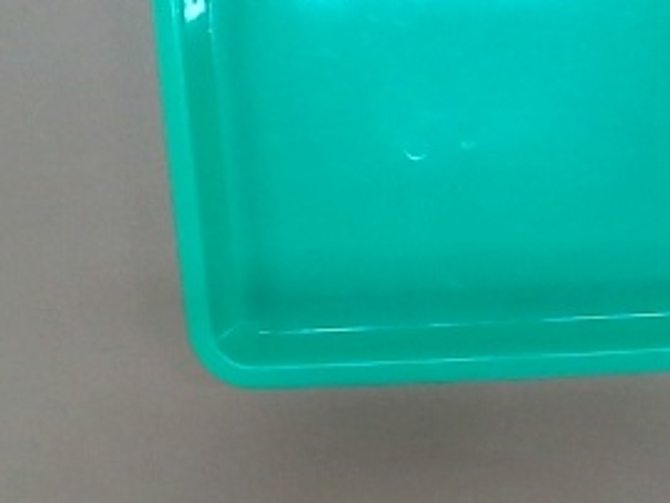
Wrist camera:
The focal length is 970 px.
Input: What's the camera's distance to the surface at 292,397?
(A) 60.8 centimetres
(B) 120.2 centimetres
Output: A
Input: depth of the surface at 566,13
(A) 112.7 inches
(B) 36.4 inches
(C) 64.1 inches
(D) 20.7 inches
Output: D
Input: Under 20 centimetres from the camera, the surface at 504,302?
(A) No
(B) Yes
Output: A
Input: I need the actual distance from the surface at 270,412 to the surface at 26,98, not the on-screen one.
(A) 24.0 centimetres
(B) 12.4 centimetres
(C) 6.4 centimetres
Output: A
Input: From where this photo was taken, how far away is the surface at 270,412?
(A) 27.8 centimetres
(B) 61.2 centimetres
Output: B
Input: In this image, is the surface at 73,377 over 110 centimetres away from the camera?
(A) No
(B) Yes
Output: A
